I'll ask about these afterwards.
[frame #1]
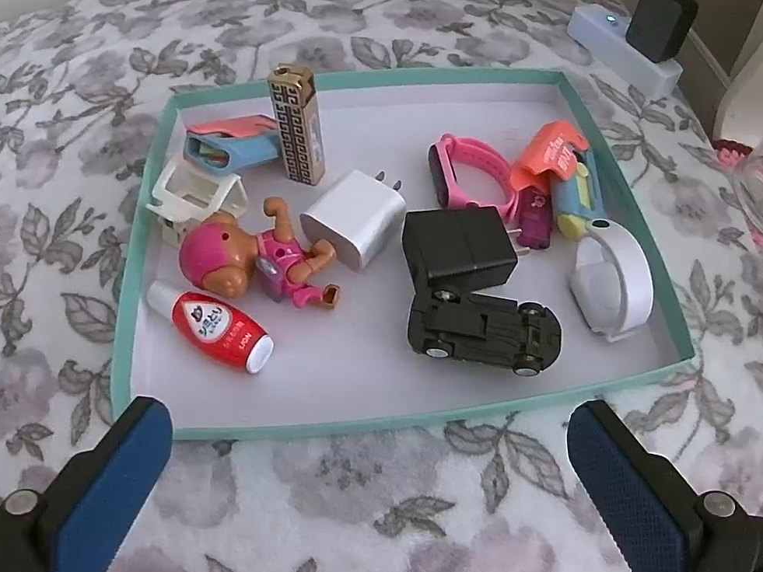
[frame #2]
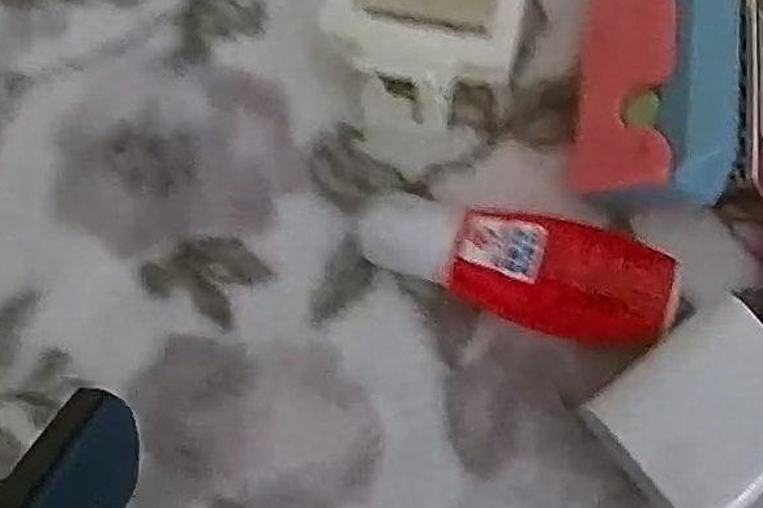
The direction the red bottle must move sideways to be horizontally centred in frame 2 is left.
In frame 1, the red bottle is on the left.
